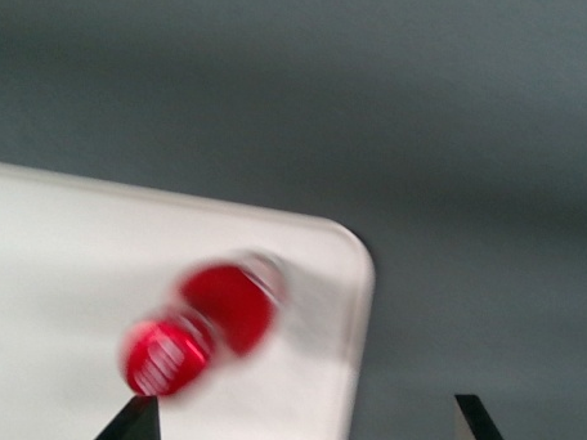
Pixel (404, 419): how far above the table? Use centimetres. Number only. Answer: 0.0
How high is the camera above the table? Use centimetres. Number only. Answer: 35.1
